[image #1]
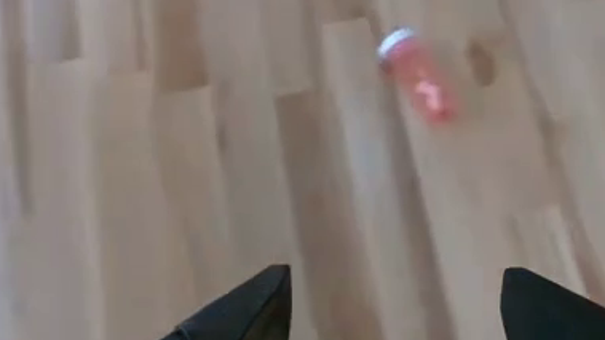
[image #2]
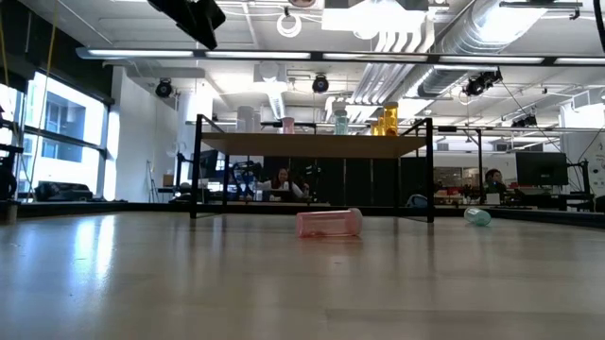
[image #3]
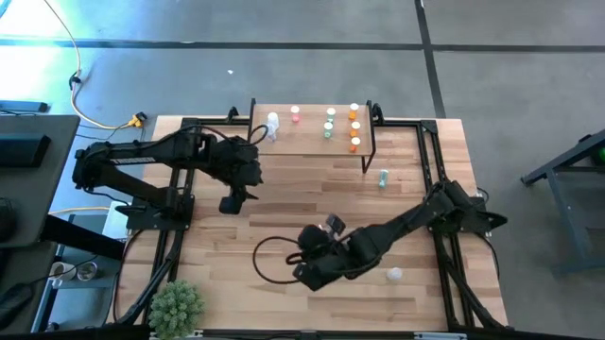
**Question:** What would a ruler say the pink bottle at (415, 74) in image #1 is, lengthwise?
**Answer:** about 0.070 metres

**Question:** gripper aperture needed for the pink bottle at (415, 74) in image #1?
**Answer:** about 0.031 metres

